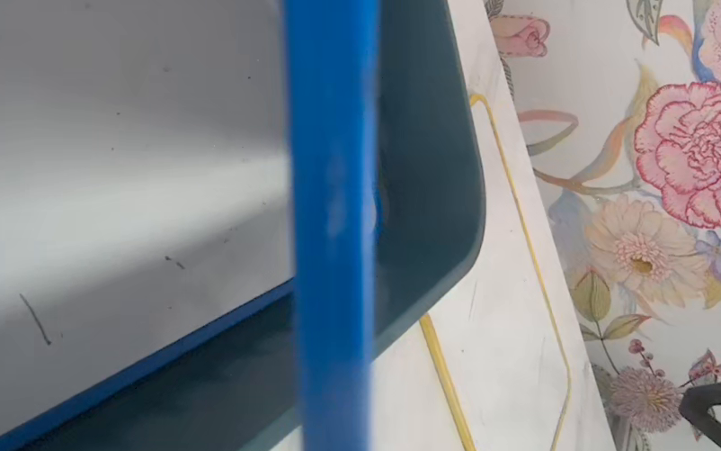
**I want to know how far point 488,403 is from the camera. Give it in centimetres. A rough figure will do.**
48

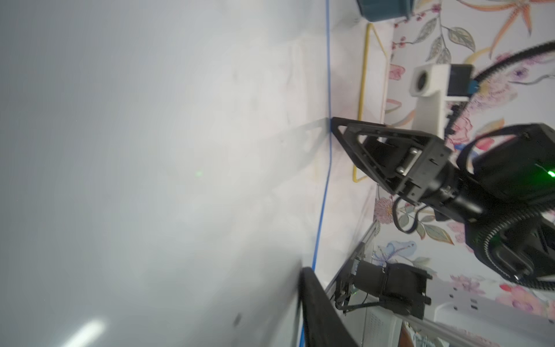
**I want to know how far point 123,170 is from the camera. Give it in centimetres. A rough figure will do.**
9

